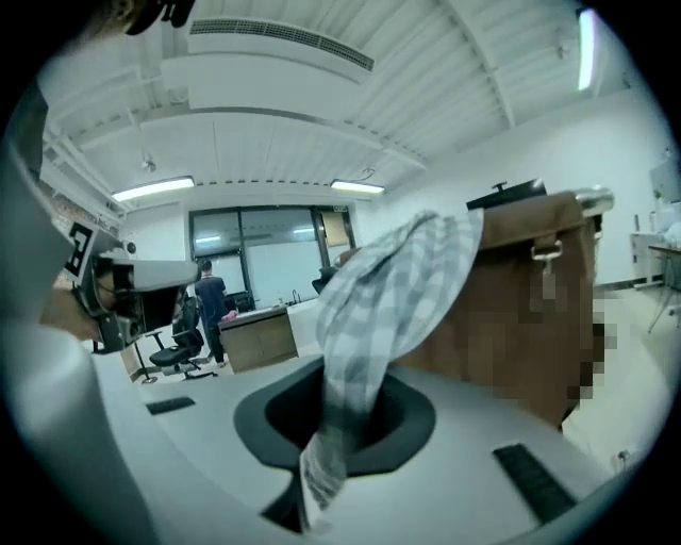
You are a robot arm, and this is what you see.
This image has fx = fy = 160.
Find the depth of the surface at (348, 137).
Around 5.8 ft.
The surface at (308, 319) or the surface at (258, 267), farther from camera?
The surface at (258, 267).
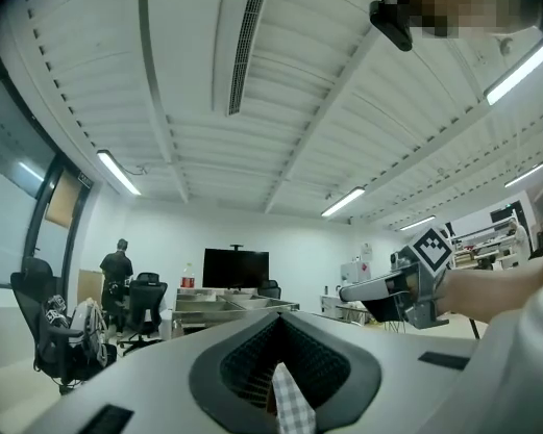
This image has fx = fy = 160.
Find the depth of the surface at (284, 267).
Around 11.0 ft.
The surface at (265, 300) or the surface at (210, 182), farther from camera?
The surface at (210, 182).
